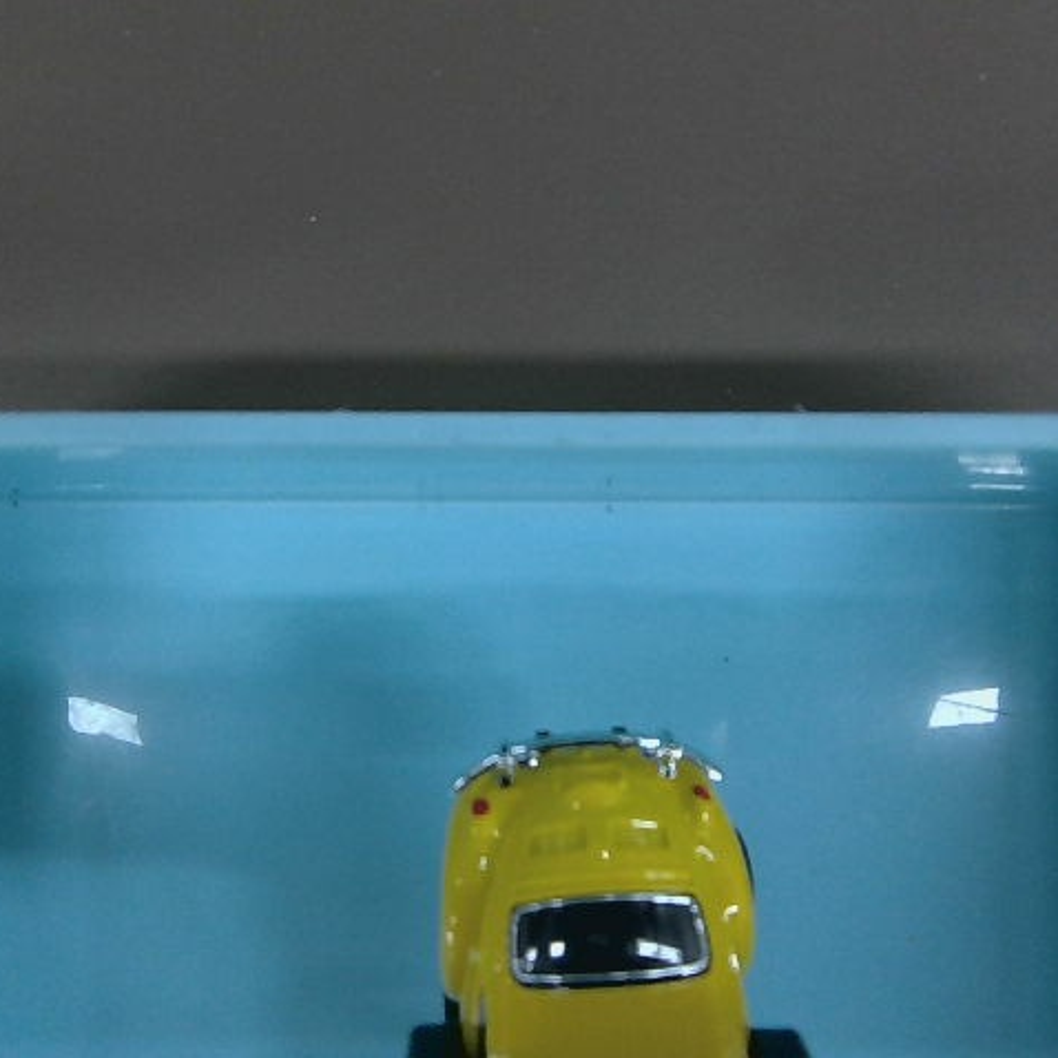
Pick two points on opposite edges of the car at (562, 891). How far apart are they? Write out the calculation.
Physical span ≈ 4.6 cm
Edge pixels: (443, 891), (753, 891)
Apparent span = 753 − 443 = 310 px
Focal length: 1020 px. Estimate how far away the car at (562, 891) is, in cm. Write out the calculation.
Depth = focal length × physical span ÷ apparent span = 1020 × 4.6 ÷ 310 = 15.1 cm
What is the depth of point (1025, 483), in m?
0.215
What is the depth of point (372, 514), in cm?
23.7
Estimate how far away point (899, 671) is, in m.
0.236
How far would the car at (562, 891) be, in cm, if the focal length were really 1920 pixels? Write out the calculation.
Depth = focal length × physical span ÷ apparent span = 1920 × 4.6 ÷ 310 = 28.5 cm
